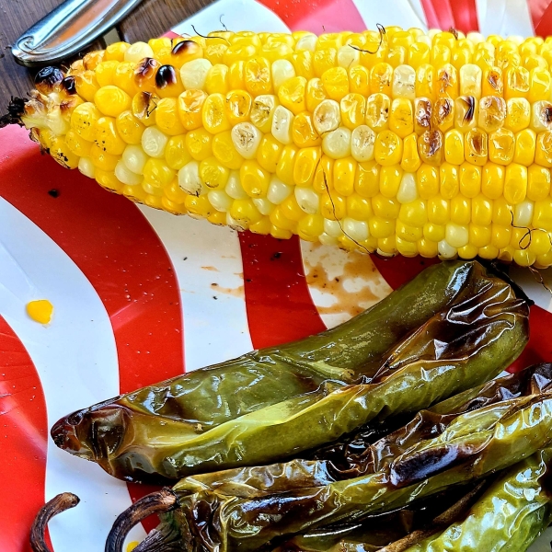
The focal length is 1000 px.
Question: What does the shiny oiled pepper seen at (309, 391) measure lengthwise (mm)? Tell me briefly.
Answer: Around 112 millimetres long.

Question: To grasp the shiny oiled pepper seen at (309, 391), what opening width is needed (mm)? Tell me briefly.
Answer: I'd say 23 millimetres.

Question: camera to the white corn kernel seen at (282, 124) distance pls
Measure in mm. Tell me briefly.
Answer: Estimated at 226 millimetres.

